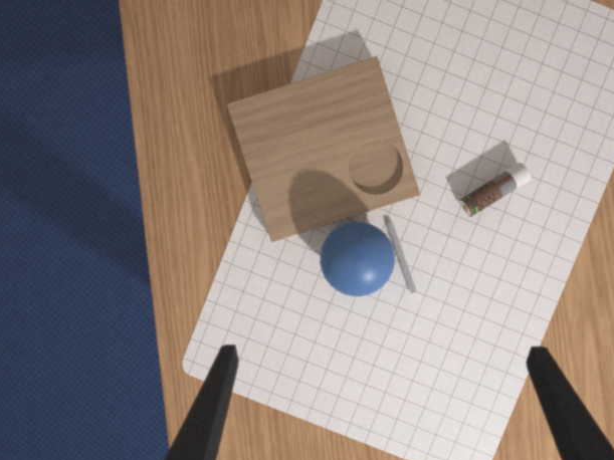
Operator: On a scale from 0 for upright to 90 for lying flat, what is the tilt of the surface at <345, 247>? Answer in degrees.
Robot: 60
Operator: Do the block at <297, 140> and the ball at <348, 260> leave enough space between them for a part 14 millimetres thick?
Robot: No.
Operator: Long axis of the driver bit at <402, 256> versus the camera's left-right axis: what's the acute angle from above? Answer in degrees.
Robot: 70
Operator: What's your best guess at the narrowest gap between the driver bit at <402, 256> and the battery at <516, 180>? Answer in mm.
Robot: 71
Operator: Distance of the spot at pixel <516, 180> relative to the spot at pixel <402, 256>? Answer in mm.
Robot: 134
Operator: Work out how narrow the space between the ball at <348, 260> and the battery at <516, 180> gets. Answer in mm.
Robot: 85
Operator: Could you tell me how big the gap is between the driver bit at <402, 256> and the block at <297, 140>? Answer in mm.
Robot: 17
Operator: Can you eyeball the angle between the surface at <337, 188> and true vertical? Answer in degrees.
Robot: 90
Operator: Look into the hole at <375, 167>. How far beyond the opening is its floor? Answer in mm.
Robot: 6
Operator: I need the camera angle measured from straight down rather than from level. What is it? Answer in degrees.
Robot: 4
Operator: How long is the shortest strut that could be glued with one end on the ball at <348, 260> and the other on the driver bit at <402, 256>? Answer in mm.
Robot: 16
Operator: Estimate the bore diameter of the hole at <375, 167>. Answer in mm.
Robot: 54
